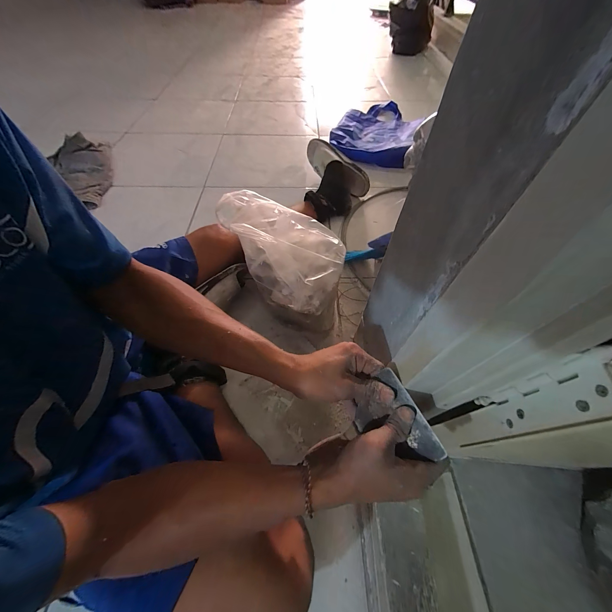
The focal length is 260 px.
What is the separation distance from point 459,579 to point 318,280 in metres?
0.47

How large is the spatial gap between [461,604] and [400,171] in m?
1.08

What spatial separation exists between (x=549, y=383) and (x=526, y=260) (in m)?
0.15

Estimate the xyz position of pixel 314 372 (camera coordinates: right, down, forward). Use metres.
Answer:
(0.009, 0.071, 0.275)

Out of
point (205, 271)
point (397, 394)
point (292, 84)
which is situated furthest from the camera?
point (292, 84)

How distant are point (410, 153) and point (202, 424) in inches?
34.01

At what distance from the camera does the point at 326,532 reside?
37.2cm

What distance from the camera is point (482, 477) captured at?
421mm

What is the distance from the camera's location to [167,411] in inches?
14.29

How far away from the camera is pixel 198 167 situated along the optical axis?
3.119ft

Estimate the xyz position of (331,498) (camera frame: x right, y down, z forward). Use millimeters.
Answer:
(24, 184, 246)

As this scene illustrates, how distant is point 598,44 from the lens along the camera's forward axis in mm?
95

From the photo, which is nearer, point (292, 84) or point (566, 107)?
point (566, 107)

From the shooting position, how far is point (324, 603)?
0.33 m

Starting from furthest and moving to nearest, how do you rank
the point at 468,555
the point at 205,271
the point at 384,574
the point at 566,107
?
the point at 205,271 > the point at 468,555 > the point at 384,574 > the point at 566,107

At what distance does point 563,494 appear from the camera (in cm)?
40.9

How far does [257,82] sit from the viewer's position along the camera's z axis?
1.50m

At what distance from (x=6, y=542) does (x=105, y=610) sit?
0.520ft

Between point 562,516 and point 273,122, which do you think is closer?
point 562,516

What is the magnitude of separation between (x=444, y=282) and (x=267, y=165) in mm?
948

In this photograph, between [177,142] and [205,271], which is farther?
[177,142]

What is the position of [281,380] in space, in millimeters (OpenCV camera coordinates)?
(-27, 82, 284)

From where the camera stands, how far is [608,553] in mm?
308
